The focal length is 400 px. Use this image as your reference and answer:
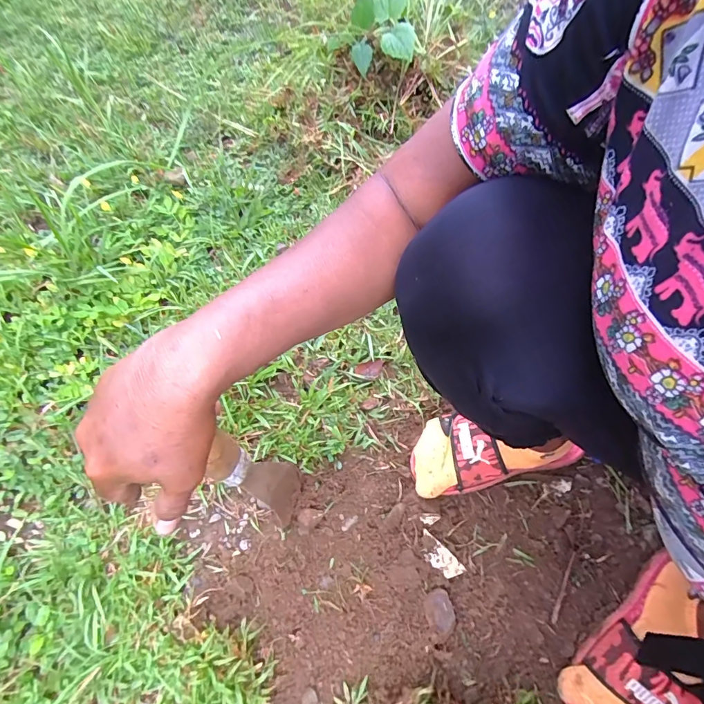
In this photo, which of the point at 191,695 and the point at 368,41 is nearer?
the point at 191,695

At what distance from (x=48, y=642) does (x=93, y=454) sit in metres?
0.411

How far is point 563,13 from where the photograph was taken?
0.182 m

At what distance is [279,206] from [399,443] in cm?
51.1

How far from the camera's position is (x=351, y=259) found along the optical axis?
27.8 cm

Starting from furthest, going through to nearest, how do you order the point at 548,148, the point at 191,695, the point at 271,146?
the point at 271,146 → the point at 191,695 → the point at 548,148

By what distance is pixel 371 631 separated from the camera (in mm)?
501

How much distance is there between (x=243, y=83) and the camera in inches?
38.21

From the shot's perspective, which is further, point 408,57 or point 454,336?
point 408,57

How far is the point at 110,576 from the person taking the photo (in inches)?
20.45

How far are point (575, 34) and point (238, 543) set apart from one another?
610 mm

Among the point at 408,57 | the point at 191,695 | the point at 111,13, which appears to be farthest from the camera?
the point at 111,13

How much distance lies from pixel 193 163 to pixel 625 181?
0.860 metres

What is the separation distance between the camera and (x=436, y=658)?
46.7 cm

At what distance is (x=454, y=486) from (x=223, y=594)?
33.9 centimetres

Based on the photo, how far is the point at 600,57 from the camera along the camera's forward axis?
17.7 cm

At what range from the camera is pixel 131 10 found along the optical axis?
1.095 meters

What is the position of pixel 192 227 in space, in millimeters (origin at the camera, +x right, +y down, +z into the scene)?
(-295, -231, 742)

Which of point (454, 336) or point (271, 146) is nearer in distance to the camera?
point (454, 336)

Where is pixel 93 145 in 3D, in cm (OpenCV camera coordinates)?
(-52.9, -42.2, 81.9)

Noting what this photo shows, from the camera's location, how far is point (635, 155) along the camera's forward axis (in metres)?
0.174

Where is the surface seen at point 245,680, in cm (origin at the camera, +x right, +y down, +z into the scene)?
(-12.3, 38.1, 46.5)

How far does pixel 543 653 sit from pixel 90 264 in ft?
2.809
